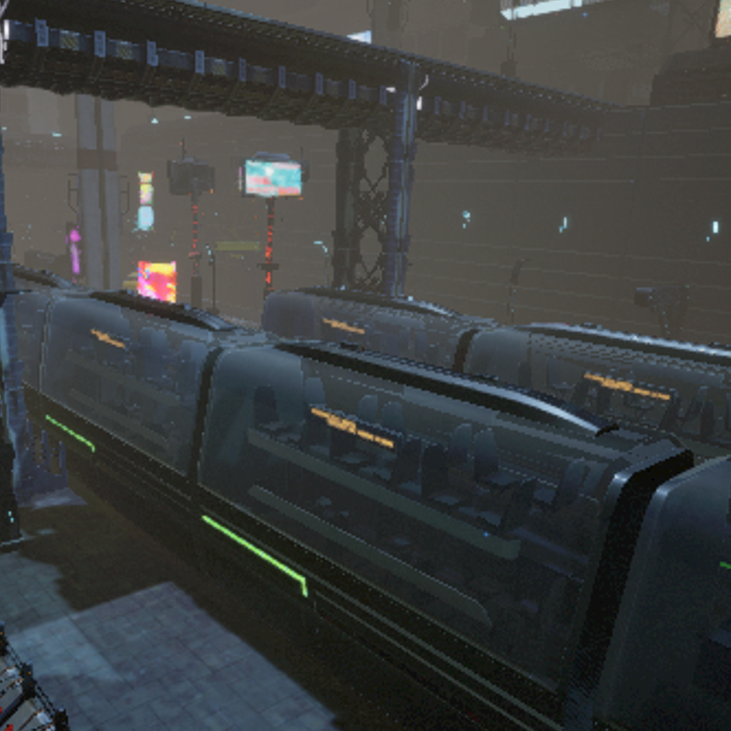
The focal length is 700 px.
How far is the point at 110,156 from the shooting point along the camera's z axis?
40.5 meters

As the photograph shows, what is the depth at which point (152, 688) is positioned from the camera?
1068 centimetres

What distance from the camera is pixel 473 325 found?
1536 inches

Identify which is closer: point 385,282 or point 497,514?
point 497,514

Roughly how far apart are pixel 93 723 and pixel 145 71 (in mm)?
14741

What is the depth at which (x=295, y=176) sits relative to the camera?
30577 mm

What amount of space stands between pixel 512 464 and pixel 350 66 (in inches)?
509

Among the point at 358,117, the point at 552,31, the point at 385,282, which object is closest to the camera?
the point at 358,117

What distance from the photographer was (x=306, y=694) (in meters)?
10.8

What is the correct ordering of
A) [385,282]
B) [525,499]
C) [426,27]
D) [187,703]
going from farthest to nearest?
[426,27]
[385,282]
[187,703]
[525,499]

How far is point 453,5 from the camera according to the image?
5960 centimetres

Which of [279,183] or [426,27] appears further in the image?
[426,27]

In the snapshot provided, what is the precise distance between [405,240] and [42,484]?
563 inches

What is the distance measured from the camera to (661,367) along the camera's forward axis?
16.2 m

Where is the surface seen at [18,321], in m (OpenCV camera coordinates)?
(-10.88, -1.33, 21.33)

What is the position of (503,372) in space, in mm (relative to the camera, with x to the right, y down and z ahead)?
(3471, 240, 18398)

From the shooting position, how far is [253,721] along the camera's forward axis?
10149 millimetres

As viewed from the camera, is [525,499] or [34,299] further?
[34,299]

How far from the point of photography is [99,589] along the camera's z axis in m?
13.4

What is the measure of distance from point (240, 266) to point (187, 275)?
8235 millimetres

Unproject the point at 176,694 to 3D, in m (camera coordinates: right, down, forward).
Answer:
(-3.02, 5.26, 10.58)

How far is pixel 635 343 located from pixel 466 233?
24.4 m

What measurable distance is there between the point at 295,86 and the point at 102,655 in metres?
16.1
